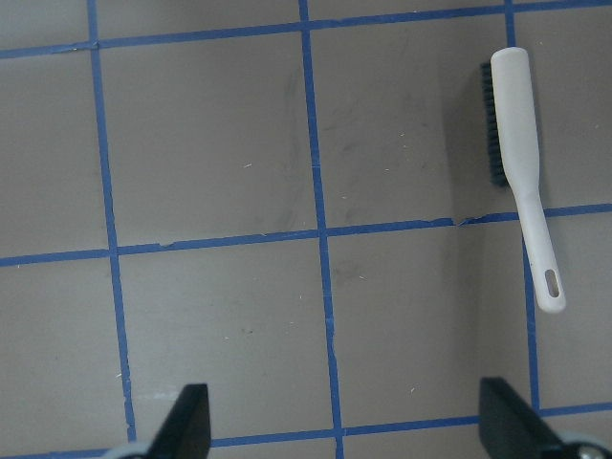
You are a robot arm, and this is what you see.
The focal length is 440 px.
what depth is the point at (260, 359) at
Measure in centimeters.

52.3 cm

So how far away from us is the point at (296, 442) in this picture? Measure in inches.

20.8 in

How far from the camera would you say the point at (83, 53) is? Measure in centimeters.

50.3 cm

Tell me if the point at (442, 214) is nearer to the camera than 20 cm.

no

